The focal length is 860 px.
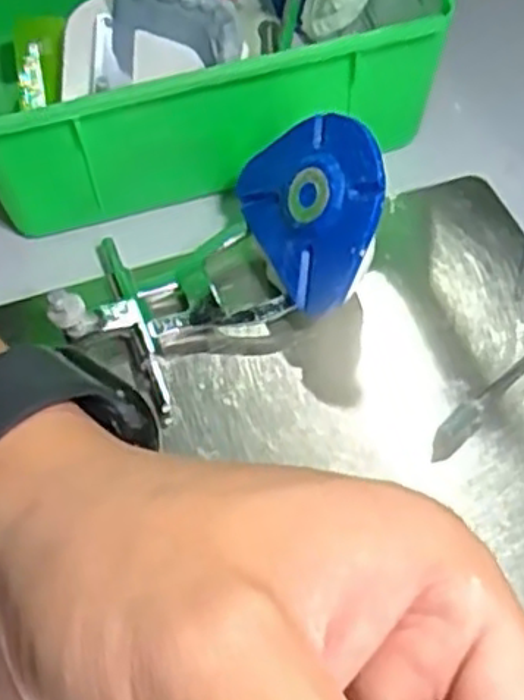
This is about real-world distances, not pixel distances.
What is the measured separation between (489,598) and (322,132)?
16.3cm

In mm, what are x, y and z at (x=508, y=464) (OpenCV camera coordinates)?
(70, 32, 249)

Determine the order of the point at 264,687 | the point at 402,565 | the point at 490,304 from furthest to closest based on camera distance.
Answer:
1. the point at 490,304
2. the point at 402,565
3. the point at 264,687

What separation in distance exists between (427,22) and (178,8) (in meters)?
0.092

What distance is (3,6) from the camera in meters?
0.395

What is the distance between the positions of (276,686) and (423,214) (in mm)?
214

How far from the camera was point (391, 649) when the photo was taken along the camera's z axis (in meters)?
0.146

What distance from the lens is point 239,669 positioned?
0.124 metres

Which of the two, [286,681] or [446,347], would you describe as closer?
[286,681]

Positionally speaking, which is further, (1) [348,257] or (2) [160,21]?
(2) [160,21]

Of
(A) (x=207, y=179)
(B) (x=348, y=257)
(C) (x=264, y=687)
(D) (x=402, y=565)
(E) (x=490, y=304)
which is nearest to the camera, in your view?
(C) (x=264, y=687)

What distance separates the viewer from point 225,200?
1.050 feet

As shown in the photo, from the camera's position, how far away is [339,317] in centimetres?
28.5

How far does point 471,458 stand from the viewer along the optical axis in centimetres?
25.0

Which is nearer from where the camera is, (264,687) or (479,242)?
(264,687)

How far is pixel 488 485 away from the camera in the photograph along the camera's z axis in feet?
0.805

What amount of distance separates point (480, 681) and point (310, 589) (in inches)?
1.17

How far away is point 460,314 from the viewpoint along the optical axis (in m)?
0.280

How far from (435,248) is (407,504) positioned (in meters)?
0.155

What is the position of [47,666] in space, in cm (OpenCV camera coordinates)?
(-3.4, 5.0, 13.9)

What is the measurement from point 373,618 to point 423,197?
201mm

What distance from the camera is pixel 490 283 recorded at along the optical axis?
0.286 meters

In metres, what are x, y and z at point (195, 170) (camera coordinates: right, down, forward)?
(-0.024, -0.065, 0.307)
